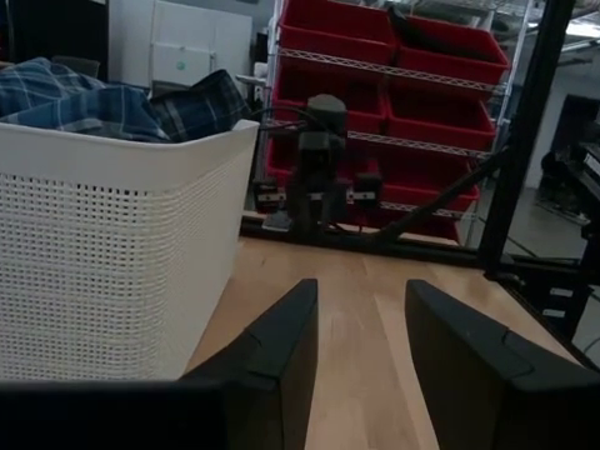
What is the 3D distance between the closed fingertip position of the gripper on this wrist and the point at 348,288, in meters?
0.509

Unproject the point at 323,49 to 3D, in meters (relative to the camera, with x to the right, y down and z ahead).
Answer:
(0.116, -0.858, 1.979)

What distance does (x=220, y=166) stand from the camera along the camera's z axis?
0.348 m

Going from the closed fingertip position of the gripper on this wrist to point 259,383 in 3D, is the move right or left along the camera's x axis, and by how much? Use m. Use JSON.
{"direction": "left", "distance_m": 0.024}

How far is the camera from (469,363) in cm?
6.9

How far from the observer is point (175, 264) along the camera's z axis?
0.877 feet

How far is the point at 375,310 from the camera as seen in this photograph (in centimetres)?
54.6

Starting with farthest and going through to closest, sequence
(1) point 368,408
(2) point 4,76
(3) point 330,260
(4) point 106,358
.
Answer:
1. (3) point 330,260
2. (1) point 368,408
3. (2) point 4,76
4. (4) point 106,358

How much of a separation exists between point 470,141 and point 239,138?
6.687 ft

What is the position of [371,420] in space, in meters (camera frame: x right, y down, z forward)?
(0.063, 0.170, 0.345)

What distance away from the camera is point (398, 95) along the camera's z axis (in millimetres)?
2132

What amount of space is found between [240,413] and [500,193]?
2.604 feet

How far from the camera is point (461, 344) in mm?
71

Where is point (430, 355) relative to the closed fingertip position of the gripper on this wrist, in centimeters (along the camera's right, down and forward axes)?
(1.1, 0.9, -2.1)

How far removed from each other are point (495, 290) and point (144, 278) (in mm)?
616

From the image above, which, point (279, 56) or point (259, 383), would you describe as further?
point (279, 56)

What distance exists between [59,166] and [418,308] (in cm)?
19.8

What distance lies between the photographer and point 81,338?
0.249 meters

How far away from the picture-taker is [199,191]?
28.9 centimetres

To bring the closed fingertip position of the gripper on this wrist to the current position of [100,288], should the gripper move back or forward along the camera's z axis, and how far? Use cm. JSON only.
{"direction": "forward", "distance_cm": 12.9}

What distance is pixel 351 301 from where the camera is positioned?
0.562m

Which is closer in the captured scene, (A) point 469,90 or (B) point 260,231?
(B) point 260,231

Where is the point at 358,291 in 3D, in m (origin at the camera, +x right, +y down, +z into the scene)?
(0.087, 0.100, 0.597)

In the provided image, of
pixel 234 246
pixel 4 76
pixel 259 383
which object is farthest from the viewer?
pixel 234 246

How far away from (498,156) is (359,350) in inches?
18.87

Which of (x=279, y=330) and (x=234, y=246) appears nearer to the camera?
(x=279, y=330)

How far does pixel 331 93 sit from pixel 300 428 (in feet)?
7.164
